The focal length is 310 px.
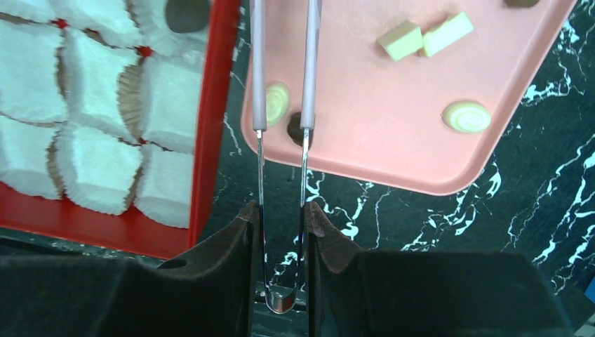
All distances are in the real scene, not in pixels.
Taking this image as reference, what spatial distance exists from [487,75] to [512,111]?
0.036 meters

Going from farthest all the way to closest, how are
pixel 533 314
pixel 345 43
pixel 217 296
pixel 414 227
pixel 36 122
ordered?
1. pixel 414 227
2. pixel 36 122
3. pixel 345 43
4. pixel 217 296
5. pixel 533 314

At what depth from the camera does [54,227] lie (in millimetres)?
265

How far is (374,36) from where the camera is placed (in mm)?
237

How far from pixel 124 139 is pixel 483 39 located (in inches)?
12.11

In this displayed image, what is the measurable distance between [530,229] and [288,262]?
26.4cm

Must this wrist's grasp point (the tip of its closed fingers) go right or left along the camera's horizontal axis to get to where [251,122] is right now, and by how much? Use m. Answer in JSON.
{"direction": "left", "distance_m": 0.033}

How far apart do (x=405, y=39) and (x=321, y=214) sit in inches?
6.28

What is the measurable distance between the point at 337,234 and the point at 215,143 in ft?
0.621

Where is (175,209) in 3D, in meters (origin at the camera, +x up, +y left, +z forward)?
(-0.038, 0.124, 0.307)

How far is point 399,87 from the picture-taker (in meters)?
0.254

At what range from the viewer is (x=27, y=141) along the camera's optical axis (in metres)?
0.279

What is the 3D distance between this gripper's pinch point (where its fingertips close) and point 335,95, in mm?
142

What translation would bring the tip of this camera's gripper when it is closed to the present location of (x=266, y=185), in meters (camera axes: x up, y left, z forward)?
(0.004, 0.023, 0.152)

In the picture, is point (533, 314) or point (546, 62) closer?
point (533, 314)

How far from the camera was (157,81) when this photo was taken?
0.248m

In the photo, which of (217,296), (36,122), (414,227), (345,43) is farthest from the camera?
(414,227)

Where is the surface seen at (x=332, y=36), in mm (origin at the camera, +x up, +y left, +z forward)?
(106, -27, 238)

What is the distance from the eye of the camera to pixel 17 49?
0.244 m

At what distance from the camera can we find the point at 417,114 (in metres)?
0.264

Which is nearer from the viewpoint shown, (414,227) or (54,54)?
(54,54)

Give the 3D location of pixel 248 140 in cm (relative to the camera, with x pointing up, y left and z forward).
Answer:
(2.7, 4.4, 26.6)

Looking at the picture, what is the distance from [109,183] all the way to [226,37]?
7.60 inches

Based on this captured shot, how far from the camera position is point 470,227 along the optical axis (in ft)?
1.048

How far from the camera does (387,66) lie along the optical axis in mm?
246

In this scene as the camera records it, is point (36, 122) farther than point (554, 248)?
No

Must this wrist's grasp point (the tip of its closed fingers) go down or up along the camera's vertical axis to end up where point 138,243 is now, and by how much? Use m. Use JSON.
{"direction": "down", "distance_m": 0.047}
